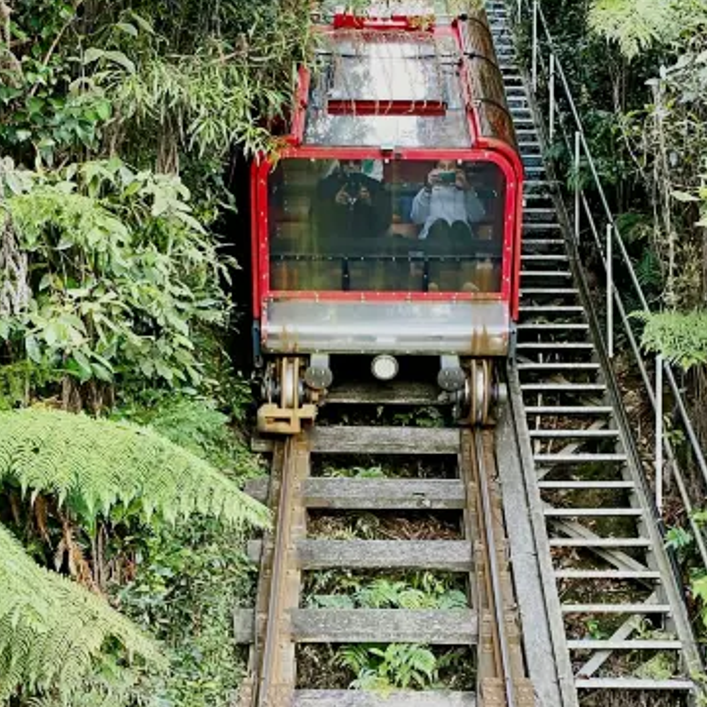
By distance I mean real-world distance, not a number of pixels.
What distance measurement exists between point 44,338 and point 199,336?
2.17 meters

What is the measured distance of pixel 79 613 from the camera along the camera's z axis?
3.69 meters

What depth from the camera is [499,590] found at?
621cm

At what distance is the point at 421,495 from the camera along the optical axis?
7022mm

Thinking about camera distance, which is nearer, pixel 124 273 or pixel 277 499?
pixel 124 273

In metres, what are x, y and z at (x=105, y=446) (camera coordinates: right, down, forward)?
(-0.91, 0.34, 3.99)

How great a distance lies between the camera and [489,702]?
5543 mm

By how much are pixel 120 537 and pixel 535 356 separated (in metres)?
4.37

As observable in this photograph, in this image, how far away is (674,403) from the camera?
757cm

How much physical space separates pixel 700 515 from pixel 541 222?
4.98m

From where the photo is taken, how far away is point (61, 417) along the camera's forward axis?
411 centimetres

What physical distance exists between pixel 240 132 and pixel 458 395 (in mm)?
2481

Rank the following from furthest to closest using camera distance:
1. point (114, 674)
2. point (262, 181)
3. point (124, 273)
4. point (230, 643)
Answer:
point (262, 181) → point (230, 643) → point (124, 273) → point (114, 674)

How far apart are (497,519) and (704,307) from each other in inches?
74.7

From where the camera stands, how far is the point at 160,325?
5.56 meters

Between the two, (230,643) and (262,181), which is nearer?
(230,643)

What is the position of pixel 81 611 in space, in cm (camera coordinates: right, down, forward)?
(-92, 87, 372)

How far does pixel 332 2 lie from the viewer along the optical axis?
747 cm

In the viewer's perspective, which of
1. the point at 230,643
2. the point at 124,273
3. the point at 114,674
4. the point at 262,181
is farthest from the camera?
the point at 262,181

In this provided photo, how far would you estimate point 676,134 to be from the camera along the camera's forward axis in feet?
20.4

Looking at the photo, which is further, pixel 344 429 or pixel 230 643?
pixel 344 429

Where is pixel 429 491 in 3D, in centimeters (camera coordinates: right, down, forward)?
(50, 91, 708)

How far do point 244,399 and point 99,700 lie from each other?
3568 mm
